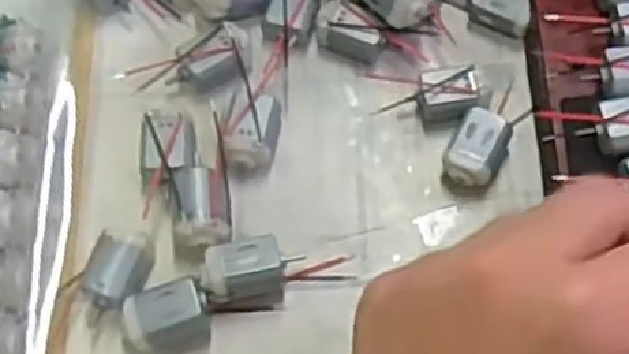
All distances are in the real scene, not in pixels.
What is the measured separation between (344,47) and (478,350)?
173mm

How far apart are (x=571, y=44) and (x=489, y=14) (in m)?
0.036

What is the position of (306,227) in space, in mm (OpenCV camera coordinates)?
(-3, 18, 348)

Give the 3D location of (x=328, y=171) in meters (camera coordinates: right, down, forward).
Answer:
(0.005, -0.002, 0.358)

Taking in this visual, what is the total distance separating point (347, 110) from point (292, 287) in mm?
74

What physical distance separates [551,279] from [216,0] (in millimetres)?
191

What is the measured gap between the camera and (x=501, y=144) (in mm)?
343

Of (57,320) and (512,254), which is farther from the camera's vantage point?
(57,320)

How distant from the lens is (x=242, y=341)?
33.3 cm

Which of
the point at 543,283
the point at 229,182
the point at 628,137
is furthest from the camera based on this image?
the point at 229,182

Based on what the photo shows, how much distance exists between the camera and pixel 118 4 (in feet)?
1.242

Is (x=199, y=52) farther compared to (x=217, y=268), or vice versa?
(x=199, y=52)

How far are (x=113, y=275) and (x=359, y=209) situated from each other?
8.9cm

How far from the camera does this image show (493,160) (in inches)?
13.44

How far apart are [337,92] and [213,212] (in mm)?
72

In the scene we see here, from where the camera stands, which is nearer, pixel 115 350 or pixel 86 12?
pixel 115 350

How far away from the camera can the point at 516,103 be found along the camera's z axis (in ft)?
1.199

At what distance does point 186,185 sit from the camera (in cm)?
33.9

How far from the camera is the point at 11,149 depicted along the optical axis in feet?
1.085

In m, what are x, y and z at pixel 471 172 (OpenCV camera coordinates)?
(0.057, -0.001, 0.340)

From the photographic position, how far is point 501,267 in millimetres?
239

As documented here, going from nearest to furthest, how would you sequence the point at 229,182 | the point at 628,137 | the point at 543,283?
the point at 543,283, the point at 628,137, the point at 229,182

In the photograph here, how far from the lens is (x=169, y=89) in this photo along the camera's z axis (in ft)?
1.224
